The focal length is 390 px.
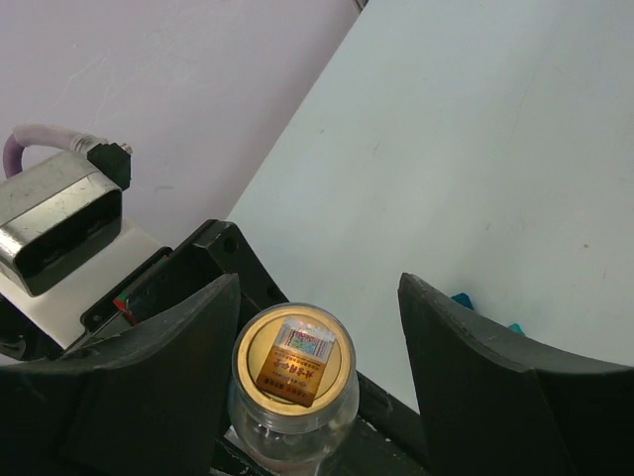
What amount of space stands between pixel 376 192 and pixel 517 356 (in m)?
0.542

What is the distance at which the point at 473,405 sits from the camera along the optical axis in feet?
0.259

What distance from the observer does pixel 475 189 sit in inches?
20.29

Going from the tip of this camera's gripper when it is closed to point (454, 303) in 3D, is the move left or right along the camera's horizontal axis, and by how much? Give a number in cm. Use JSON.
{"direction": "right", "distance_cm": 3.9}

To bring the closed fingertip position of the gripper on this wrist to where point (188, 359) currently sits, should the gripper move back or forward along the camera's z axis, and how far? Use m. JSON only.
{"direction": "back", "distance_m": 0.055}

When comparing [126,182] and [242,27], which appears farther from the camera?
[242,27]

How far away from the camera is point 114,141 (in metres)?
0.639

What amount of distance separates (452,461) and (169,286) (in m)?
0.137

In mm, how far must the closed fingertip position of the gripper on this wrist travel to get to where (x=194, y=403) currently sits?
64

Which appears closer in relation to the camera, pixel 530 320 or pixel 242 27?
pixel 530 320

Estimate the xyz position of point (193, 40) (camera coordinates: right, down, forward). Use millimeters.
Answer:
(-226, -355, 680)

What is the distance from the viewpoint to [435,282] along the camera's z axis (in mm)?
489

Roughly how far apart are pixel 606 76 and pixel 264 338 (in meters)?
0.571

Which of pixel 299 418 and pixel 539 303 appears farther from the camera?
pixel 539 303

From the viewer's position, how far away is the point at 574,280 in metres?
0.405

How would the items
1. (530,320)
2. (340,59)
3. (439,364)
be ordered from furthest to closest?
(340,59), (530,320), (439,364)

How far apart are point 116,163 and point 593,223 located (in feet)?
1.517

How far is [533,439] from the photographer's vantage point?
61mm

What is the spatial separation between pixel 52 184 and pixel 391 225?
1.536 feet

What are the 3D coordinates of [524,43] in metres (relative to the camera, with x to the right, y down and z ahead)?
(0.307, -0.298, 0.578)

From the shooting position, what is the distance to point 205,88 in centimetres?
71.8

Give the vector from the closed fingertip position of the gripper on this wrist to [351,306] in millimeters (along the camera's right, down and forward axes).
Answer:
(43, 75, 390)

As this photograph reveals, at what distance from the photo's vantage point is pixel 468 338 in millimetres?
86

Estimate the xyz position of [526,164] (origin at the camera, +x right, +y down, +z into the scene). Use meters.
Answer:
(0.262, -0.098, 0.492)

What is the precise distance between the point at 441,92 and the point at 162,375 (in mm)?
650

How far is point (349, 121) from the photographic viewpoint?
0.716 metres

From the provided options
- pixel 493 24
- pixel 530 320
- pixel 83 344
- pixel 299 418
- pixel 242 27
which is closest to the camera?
pixel 299 418
